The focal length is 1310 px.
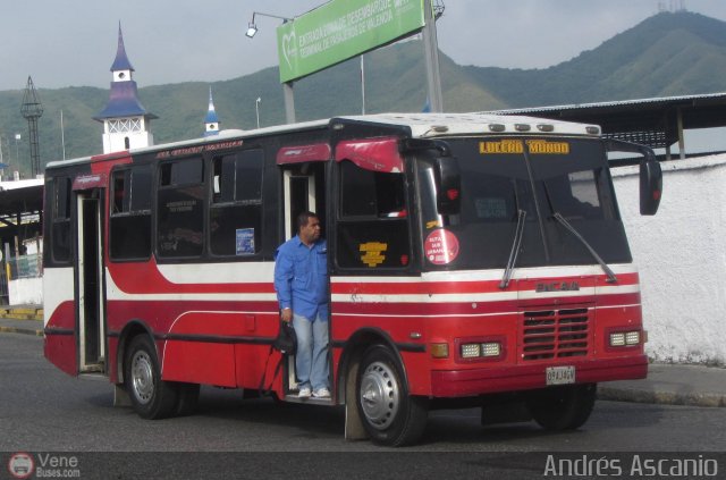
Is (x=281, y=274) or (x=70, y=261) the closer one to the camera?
(x=281, y=274)

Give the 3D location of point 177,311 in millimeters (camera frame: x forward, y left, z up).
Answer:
(13453, 1909, -736)

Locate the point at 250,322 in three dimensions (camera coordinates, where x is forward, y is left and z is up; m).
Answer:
(12.36, 1.07, -0.78)

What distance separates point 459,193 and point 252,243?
2.94 meters

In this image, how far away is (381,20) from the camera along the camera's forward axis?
21.5 meters

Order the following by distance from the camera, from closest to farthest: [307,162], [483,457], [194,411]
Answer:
[483,457] < [307,162] < [194,411]

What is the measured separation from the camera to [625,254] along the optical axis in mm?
11094

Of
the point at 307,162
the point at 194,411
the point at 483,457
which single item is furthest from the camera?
the point at 194,411

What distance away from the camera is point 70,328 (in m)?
15.1

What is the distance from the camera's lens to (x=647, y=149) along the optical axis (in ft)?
37.3

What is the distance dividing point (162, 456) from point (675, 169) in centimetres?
812

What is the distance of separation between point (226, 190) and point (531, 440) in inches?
157

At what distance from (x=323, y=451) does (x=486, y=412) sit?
167 cm

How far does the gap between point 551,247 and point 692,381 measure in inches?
177

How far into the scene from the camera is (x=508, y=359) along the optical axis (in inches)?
404

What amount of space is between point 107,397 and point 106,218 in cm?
268

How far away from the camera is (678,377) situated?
1494cm

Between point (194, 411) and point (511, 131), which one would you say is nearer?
point (511, 131)

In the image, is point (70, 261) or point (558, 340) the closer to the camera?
point (558, 340)

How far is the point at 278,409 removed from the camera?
14570 mm

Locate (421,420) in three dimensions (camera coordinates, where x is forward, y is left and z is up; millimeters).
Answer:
(10477, -468, -1446)

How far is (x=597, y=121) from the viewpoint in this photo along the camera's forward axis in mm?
31969

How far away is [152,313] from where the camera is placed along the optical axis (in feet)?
45.4
